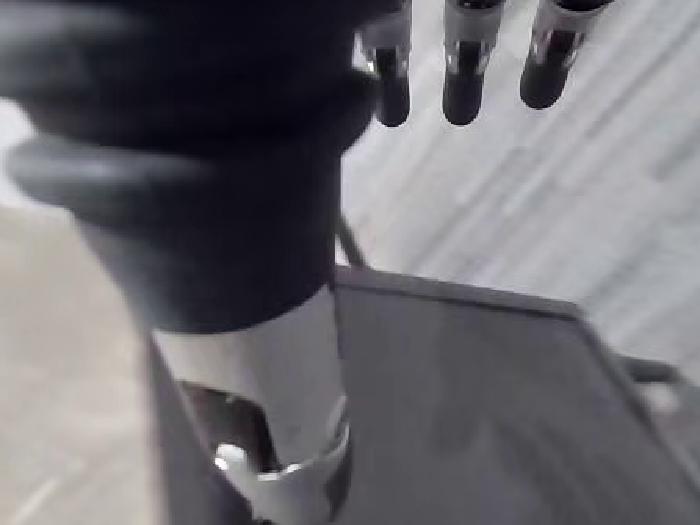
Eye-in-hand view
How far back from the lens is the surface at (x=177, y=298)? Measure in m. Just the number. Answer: 0.063
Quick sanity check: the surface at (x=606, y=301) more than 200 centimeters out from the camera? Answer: No
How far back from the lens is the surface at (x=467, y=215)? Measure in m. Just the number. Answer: 0.992
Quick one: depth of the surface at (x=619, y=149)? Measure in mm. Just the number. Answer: 699
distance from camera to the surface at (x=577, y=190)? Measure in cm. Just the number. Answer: 75.7
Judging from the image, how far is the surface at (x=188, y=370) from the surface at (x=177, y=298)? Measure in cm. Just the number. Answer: 1.3
